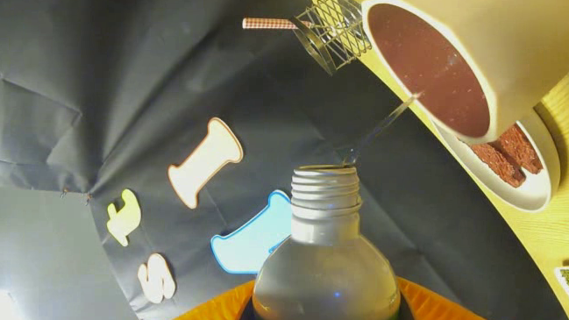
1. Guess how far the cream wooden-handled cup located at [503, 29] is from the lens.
5.0 centimetres
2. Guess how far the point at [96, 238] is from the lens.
105.4 centimetres
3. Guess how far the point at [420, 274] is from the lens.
47.8 centimetres
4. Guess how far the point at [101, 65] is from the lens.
74.8 centimetres
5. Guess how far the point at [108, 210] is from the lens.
101.4 centimetres
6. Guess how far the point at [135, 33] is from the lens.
70.9 centimetres
